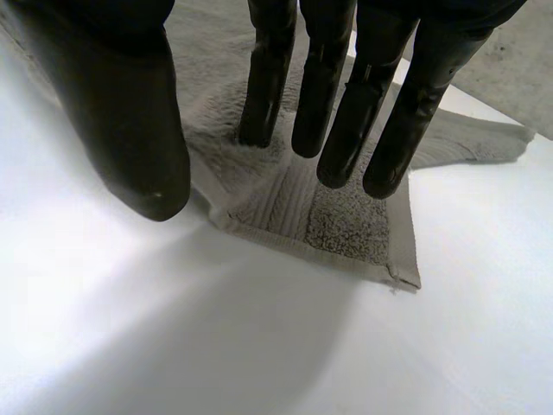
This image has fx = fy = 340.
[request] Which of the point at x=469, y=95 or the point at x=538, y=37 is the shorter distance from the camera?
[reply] The point at x=538, y=37 is the nearer one.
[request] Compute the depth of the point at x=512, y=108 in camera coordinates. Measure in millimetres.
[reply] Looks like 540 mm.
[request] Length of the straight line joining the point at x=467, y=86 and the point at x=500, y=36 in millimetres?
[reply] ~81 mm
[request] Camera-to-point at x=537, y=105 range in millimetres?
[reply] I'd estimate 520 mm.
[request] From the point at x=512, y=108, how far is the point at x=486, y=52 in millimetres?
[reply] ~99 mm
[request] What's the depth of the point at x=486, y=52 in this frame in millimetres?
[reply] I'd estimate 534 mm.
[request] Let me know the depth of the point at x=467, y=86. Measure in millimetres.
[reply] It's about 566 mm away.
